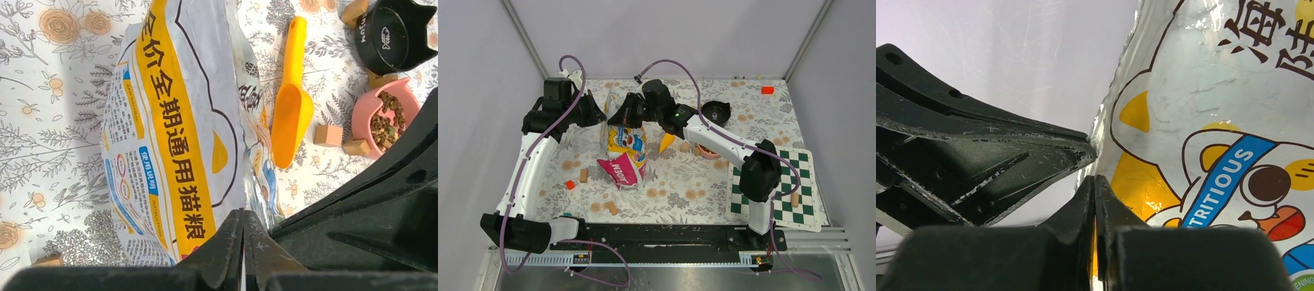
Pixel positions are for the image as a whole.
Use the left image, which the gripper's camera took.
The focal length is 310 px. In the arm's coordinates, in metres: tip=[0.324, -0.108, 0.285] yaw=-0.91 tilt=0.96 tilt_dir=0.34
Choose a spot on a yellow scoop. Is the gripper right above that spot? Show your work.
Yellow scoop: pixel (291, 108)
Spot straight below the gripper: (155, 193)
Offset right in the image: about 0.175 m
Offset up in the image: about 0.118 m
Image right, in the arm's axes = (cos(yaw), sin(yaw)) = (cos(-0.91), sin(-0.91)) = (0.614, -0.790)
Image up, in the arm's axes = (-sin(yaw), cos(yaw)) = (0.790, 0.614)
Move = offset right * image right + offset up * image up = 0.175 * (0.614, -0.790) + 0.118 * (0.790, 0.614) = (0.201, -0.066) m
Target = tip + move = (0.324, -0.108) + (0.201, -0.066) = (0.525, -0.174) m
Distance to move = sqrt(0.201^2 + (-0.066)^2) = 0.212 m
Lined up (within 0.02 m)? 0.212 >= 0.02, so no
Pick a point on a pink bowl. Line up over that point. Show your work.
Pink bowl: pixel (359, 119)
Spot straight below the gripper: (155, 193)
Offset right in the image: about 0.307 m
Offset up in the image: about 0.116 m
Image right, in the arm's axes = (cos(yaw), sin(yaw)) = (cos(-0.91), sin(-0.91)) = (0.614, -0.790)
Image up, in the arm's axes = (-sin(yaw), cos(yaw)) = (0.790, 0.614)
Move = offset right * image right + offset up * image up = 0.307 * (0.614, -0.790) + 0.116 * (0.790, 0.614) = (0.280, -0.171) m
Target = tip + move = (0.324, -0.108) + (0.280, -0.171) = (0.604, -0.279) m
Distance to move = sqrt(0.280^2 + (-0.171)^2) = 0.328 m
Already lined up (within 0.02 m)? 0.328 >= 0.02, so no
